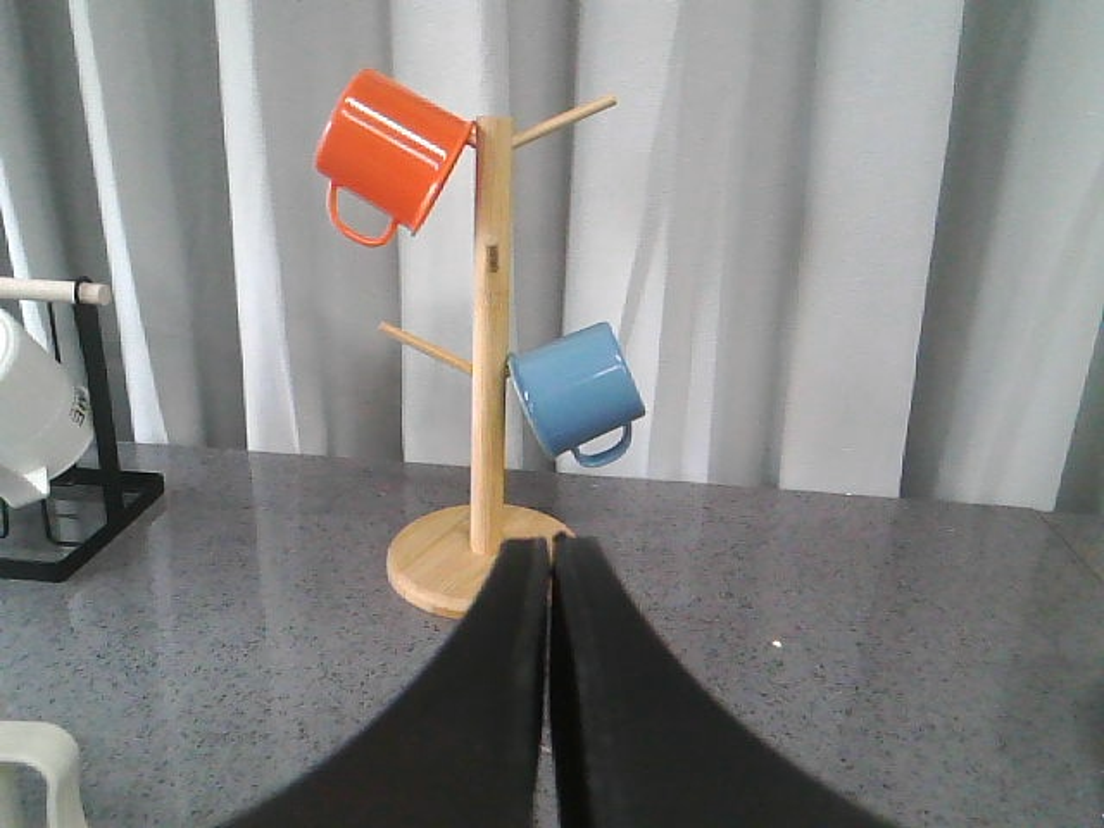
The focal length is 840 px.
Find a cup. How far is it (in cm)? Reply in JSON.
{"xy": [573, 383], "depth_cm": 49.8}
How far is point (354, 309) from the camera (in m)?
0.70
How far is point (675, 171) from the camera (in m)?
0.60
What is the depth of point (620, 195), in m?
0.61
